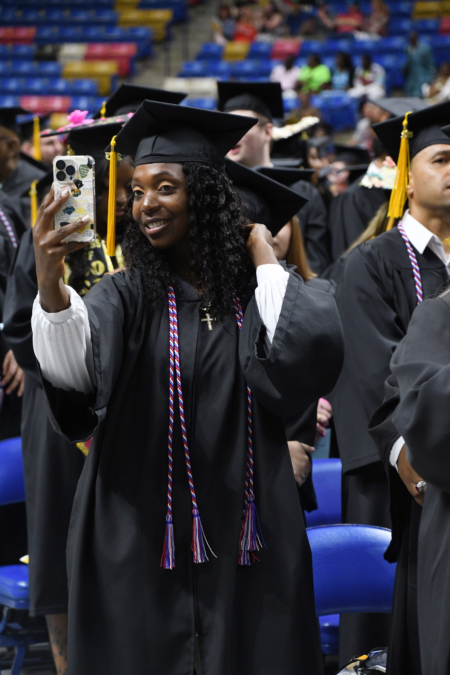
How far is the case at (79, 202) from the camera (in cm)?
446.0
